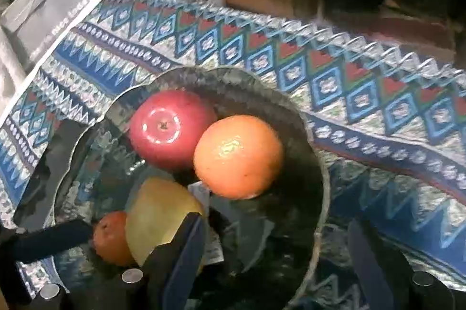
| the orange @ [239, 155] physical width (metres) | 0.060 |
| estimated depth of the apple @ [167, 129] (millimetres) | 217 |
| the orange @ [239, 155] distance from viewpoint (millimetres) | 199 |
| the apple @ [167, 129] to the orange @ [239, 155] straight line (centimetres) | 6.4 |
